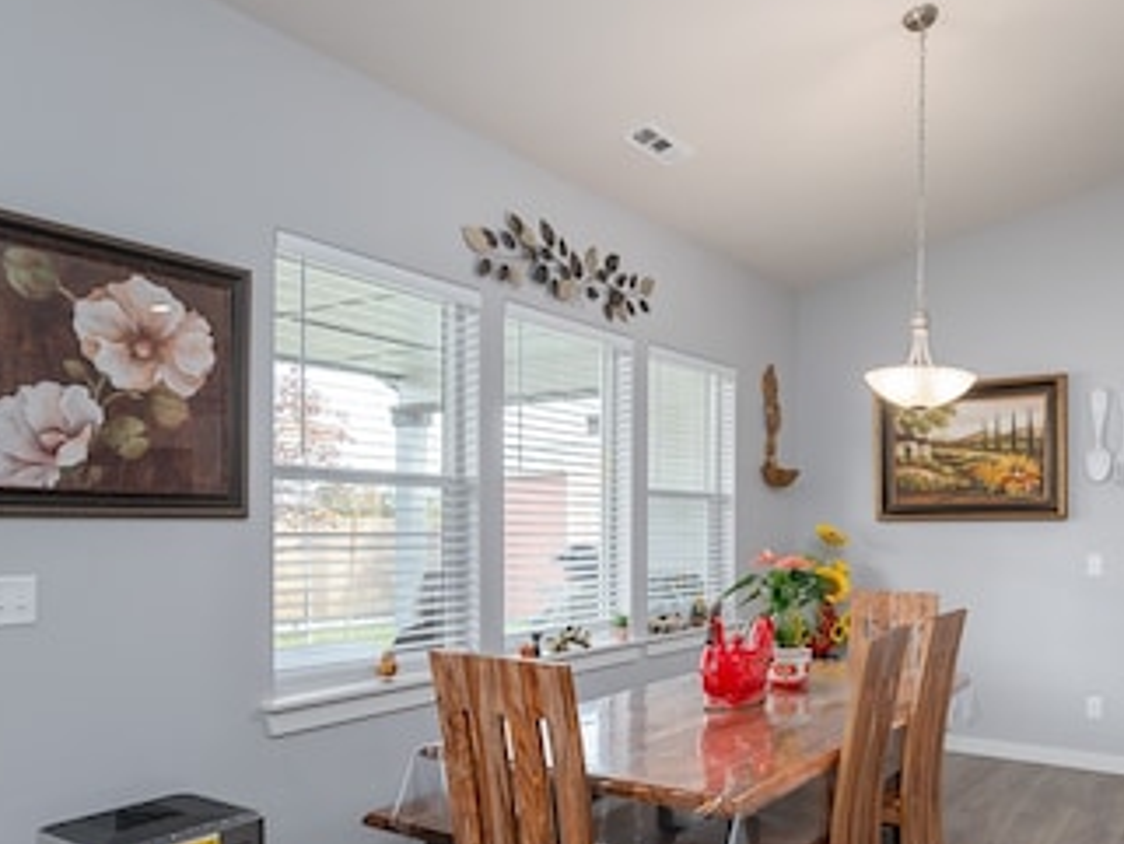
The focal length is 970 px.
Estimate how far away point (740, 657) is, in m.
3.06
